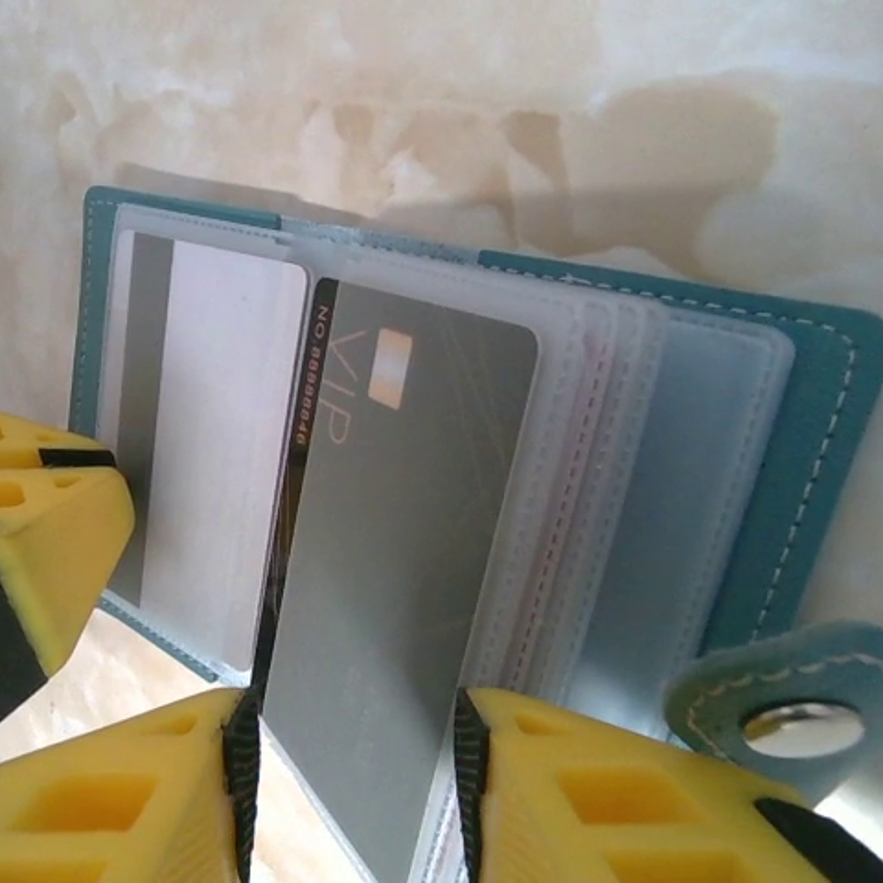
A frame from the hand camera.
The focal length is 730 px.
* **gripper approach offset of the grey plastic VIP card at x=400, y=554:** 2.4 centimeters.
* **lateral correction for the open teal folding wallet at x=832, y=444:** Right.
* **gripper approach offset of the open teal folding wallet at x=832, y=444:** 1.5 centimeters.
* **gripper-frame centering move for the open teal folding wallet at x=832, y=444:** Right: 6.2 centimeters / up: 3.3 centimeters.
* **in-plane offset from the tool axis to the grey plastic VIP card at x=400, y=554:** Right: 0.7 centimeters / up: 1.0 centimeters.
